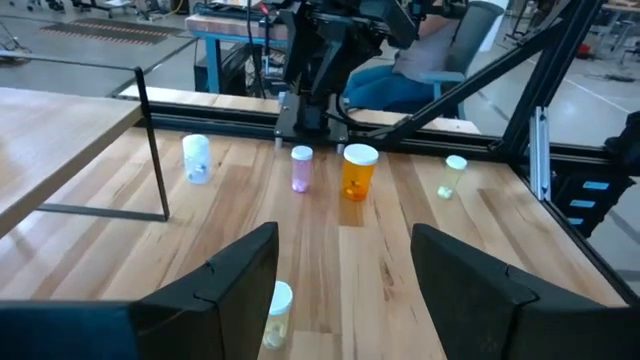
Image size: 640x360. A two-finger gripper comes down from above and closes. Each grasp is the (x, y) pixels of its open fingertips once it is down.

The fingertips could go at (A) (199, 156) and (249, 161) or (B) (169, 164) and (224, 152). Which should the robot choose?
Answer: B

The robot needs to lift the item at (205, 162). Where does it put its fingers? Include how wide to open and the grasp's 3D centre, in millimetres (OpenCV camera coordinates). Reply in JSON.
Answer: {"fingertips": [[172, 156], [222, 161]], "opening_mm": 69, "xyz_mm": [-170, -32, 441]}

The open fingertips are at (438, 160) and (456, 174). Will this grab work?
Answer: No

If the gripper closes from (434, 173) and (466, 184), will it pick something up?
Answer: Yes

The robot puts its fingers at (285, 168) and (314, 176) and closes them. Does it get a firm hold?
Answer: Yes

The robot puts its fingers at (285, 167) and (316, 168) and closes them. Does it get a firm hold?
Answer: Yes

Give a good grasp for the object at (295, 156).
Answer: [[280, 168], [321, 172]]

